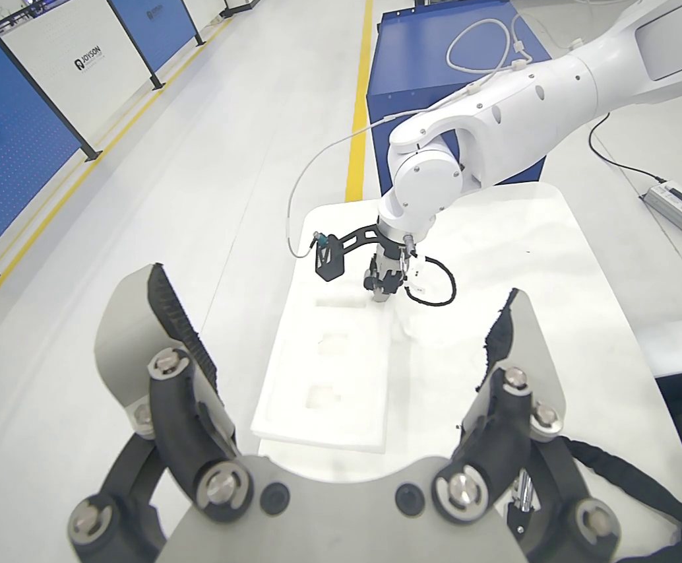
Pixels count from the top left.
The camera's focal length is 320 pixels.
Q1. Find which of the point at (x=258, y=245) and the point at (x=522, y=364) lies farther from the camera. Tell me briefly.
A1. The point at (x=258, y=245) is the farther one.

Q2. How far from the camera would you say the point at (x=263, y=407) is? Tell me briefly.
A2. Around 49.5 centimetres.

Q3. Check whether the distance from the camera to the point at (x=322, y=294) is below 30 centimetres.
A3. Nope

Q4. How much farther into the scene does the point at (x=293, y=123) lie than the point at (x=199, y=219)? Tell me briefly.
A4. It's 45.6 centimetres deeper.

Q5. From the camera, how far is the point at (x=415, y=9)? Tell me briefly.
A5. About 100.1 centimetres.

